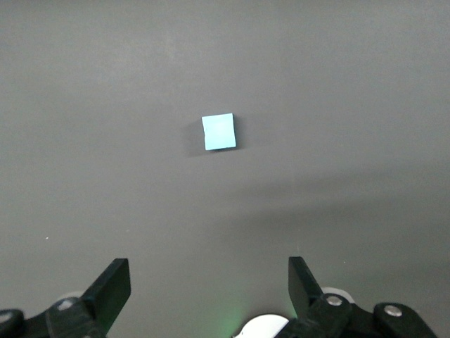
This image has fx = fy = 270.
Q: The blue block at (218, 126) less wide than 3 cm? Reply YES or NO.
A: NO
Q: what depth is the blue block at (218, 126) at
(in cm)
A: 50.9 cm
